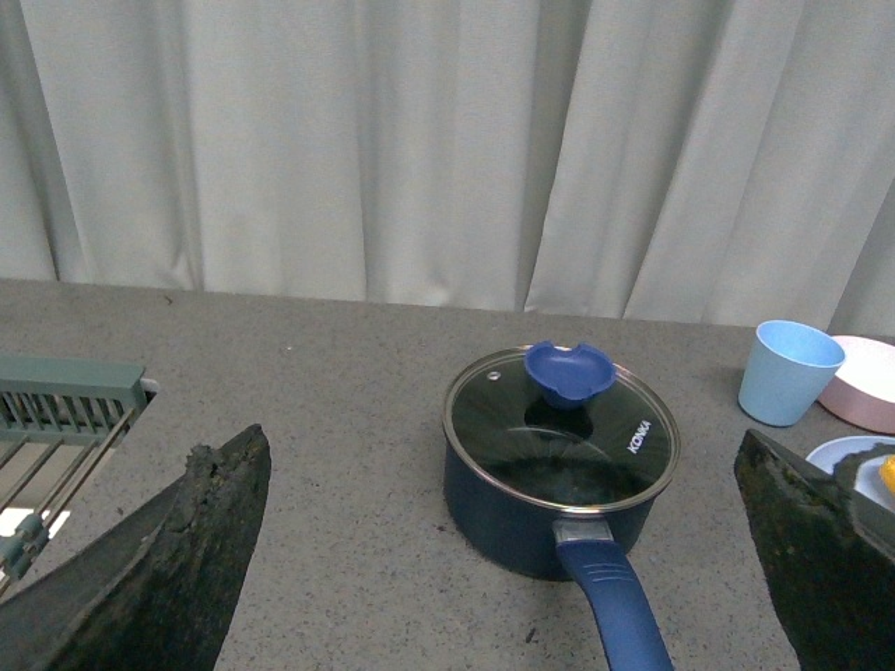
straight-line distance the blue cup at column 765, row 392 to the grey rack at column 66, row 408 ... 0.701m
